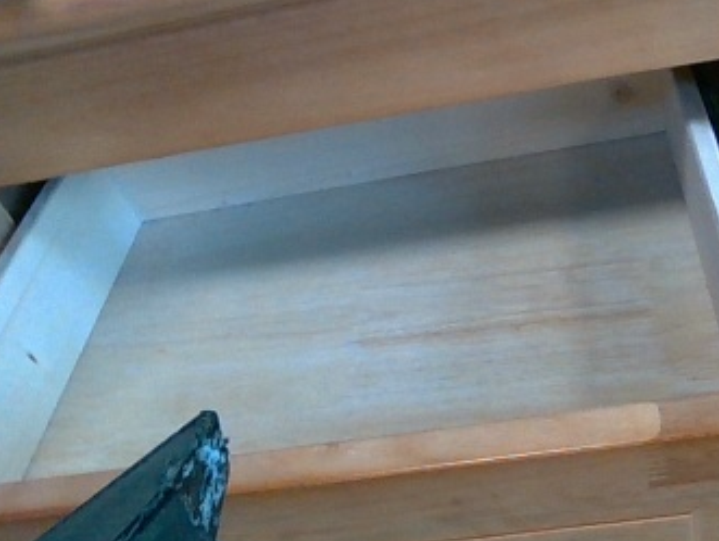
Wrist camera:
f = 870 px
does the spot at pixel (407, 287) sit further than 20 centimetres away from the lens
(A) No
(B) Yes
B
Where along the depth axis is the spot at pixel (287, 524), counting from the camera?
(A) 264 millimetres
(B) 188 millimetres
A
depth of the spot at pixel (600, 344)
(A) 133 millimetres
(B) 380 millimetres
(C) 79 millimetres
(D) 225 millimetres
B
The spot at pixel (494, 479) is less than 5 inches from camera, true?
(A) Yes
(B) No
B
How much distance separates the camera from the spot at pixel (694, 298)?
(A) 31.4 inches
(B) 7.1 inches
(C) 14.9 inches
C
